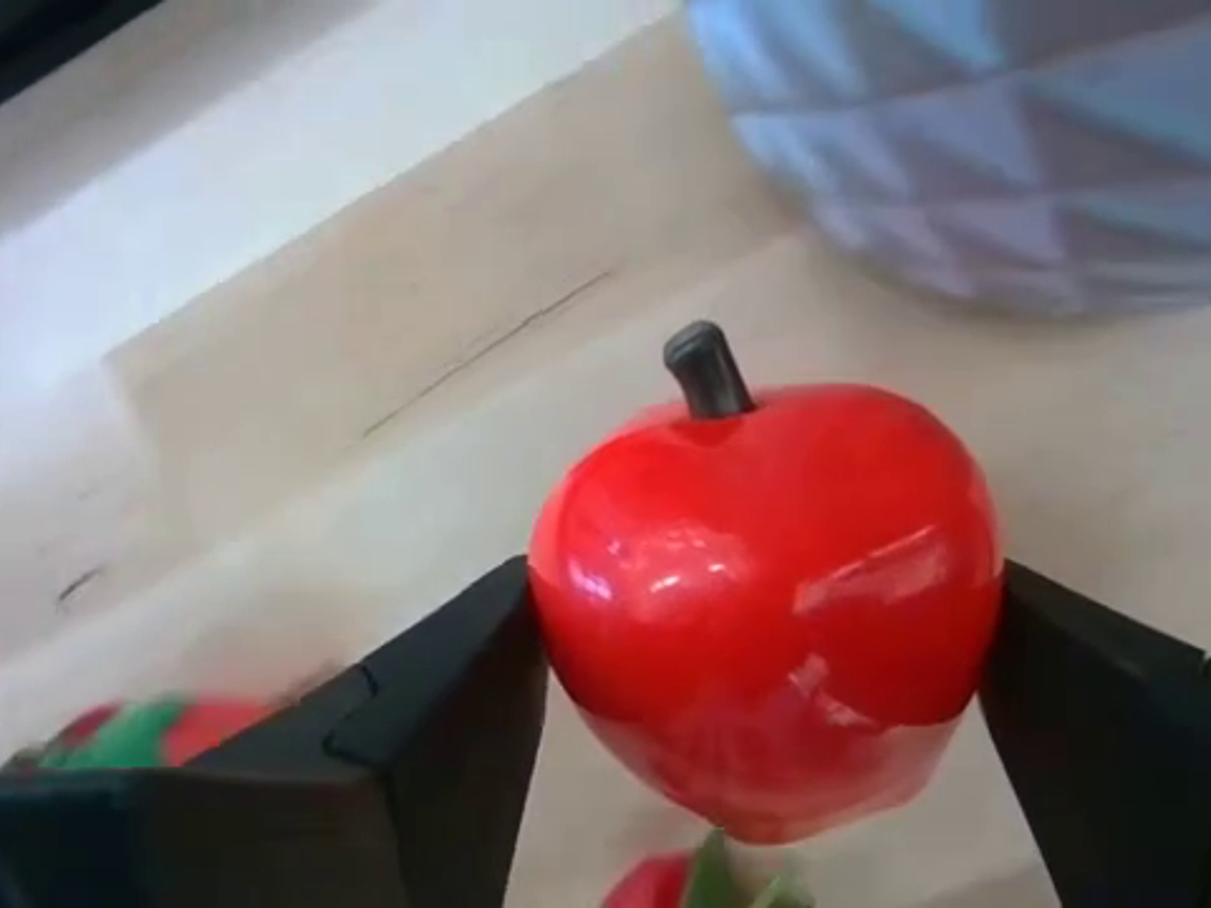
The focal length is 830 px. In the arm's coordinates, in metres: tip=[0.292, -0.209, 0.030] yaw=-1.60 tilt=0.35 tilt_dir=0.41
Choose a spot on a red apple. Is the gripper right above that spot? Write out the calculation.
Red apple: at (768, 606)
Where the gripper would land: (778, 588)
Offset right in the picture: about 0.001 m
Offset up in the picture: about 0.005 m (measured in the arm's xy plane; from this camera angle, the point appears below the landing spot)
Picture right, in the arm's axes = (cos(yaw), sin(yaw)) = (cos(-1.60), sin(-1.60)) = (-0.029, -1.000)
Picture up, in the arm's axes = (-sin(yaw), cos(yaw)) = (1.000, -0.029)
Move = offset right * picture right + offset up * picture up = 0.001 * (-0.029, -1.000) + 0.005 * (1.000, -0.029) = (0.005, -0.001) m
Target = tip + move = (0.292, -0.209) + (0.005, -0.001) = (0.297, -0.210) m
Distance to move = sqrt(0.005^2 + (-0.001)^2) = 0.005 m
Lined up (within 0.02 m)? 0.005 < 0.02, so yes
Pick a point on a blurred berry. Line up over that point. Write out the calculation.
Blurred berry: at (137, 732)
Where the gripper would land: (778, 588)
Offset right in the picture: about -0.102 m
Offset up in the picture: about -0.029 m
Picture right, in the arm's axes = (cos(yaw), sin(yaw)) = (cos(-1.60), sin(-1.60)) = (-0.029, -1.000)
Picture up, in the arm's axes = (-sin(yaw), cos(yaw)) = (1.000, -0.029)
Move = offset right * picture right + offset up * picture up = -0.102 * (-0.029, -1.000) + (-0.029) * (1.000, -0.029) = (-0.026, 0.103) m
Target = tip + move = (0.292, -0.209) + (-0.026, 0.103) = (0.266, -0.106) m
Distance to move = sqrt((-0.026)^2 + 0.103^2) = 0.106 m
Lined up to begin with (within 0.02 m)? 0.106 >= 0.02, so no
